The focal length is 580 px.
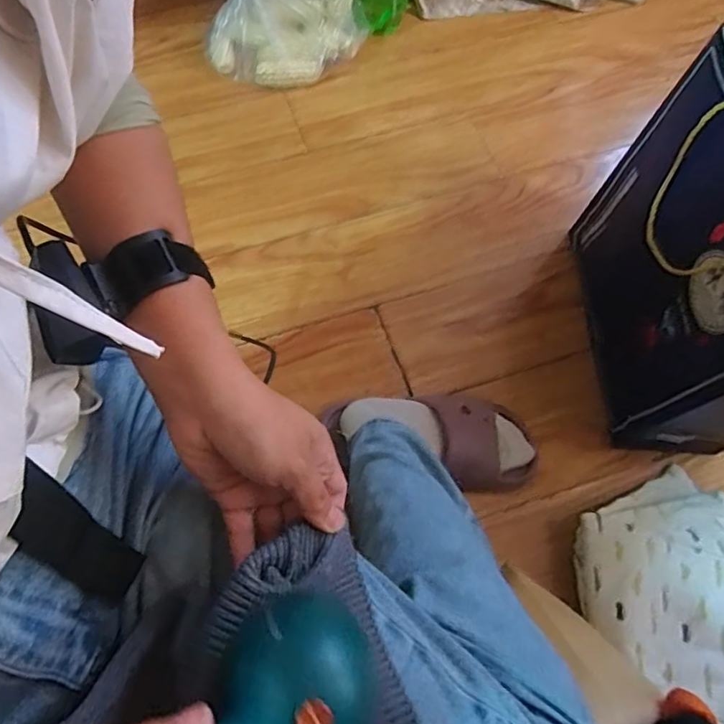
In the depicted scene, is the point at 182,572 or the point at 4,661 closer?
the point at 4,661

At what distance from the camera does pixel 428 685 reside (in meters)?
0.377

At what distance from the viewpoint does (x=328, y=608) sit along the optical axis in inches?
11.93

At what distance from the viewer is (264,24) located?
3.003 feet

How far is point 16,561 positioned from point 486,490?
57.7 centimetres

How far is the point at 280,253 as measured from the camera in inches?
33.53

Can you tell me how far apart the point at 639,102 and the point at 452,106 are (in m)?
0.305

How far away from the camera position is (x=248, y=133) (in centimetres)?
94.1

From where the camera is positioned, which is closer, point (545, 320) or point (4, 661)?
point (4, 661)

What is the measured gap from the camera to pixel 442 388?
2.620 feet

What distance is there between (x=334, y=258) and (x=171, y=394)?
0.560m

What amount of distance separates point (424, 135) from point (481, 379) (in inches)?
16.81

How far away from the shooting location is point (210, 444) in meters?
0.321

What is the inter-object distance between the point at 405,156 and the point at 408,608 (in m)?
0.708

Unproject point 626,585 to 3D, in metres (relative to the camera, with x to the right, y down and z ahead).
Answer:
(0.261, 0.219, 0.665)

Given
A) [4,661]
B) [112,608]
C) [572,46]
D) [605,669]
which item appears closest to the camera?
[4,661]

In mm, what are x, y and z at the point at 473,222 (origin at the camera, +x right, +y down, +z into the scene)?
(168, -218, 896)

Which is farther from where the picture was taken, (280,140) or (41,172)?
(280,140)

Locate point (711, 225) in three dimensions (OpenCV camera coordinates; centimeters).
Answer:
(33.9, -13.9, 60.9)

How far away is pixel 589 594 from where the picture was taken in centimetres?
68.1

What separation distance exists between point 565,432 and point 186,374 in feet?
1.948

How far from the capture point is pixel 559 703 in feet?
1.338

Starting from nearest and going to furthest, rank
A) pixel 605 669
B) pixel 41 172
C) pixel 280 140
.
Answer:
pixel 41 172 < pixel 605 669 < pixel 280 140
